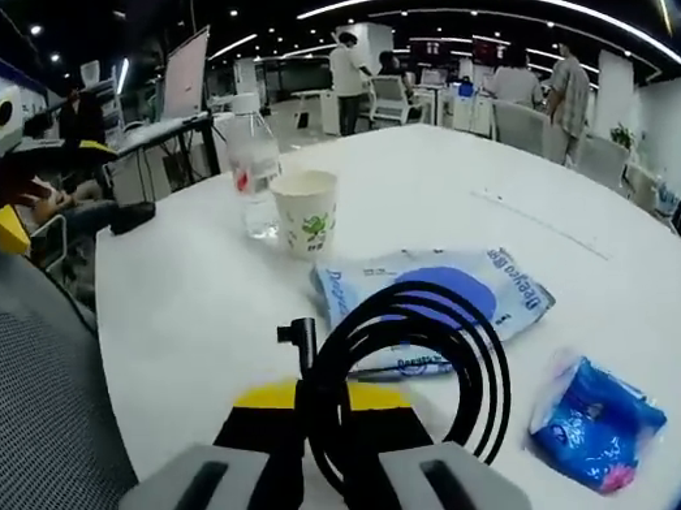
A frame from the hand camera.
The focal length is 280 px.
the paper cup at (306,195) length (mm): 96
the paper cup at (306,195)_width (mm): 57
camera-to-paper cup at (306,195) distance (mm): 251
